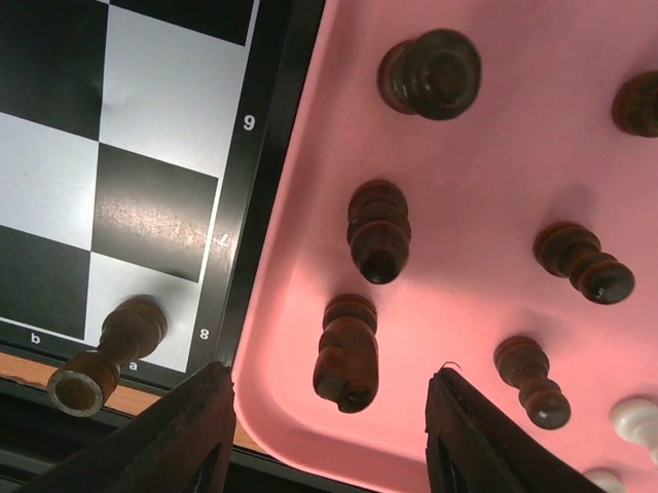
> How far off is the pink tray @ [536, 156] from the hand's fingertips (centimeters)? Return JSON.
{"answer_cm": 8.1}
